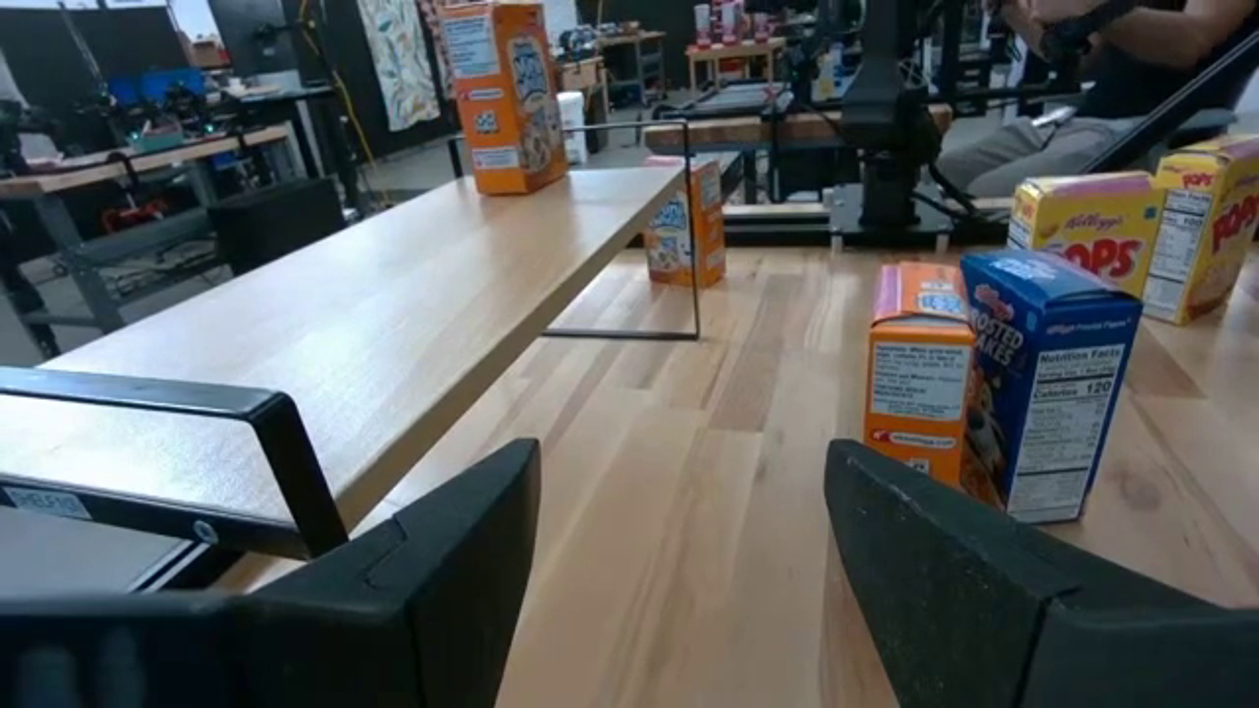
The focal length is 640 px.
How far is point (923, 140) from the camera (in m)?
0.649
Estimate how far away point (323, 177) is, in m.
3.291
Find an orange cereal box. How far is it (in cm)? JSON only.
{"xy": [665, 236], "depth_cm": 64.3}
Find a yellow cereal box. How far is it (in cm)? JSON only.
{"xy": [1208, 174], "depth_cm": 40.5}
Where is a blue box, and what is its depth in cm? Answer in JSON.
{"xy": [1055, 321], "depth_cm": 26.4}
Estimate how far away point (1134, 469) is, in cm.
34.5
